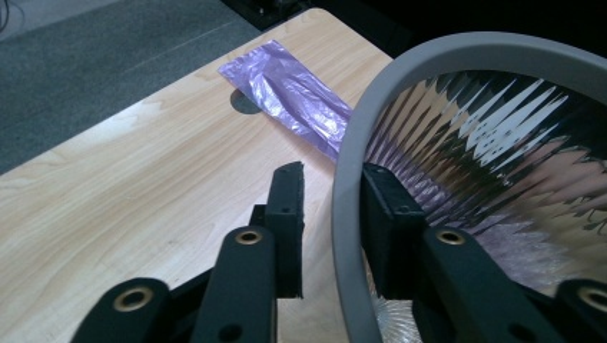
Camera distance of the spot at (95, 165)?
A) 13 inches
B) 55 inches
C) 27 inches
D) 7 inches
A)
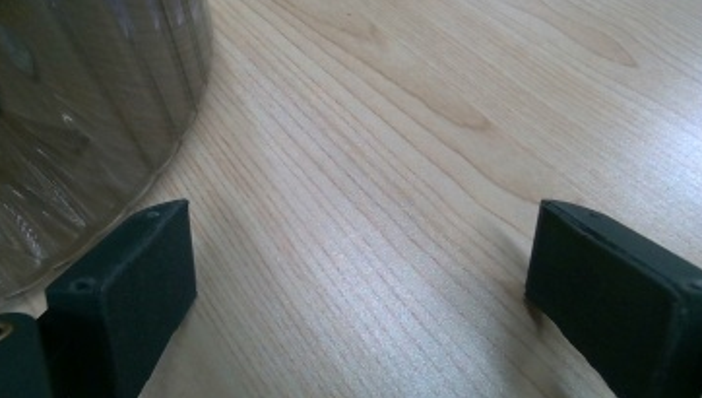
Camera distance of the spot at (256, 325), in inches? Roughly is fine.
4 inches.
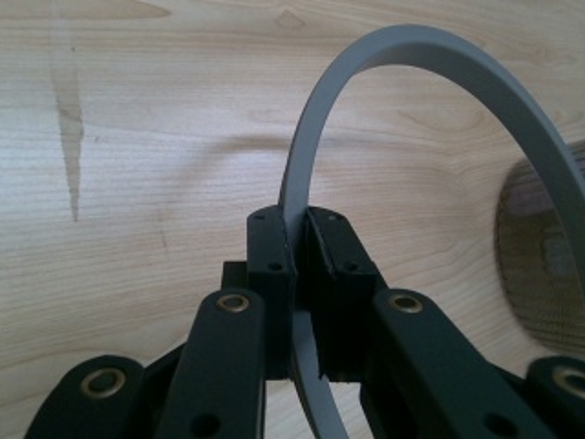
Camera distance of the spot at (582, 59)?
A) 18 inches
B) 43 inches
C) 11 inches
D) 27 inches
A)
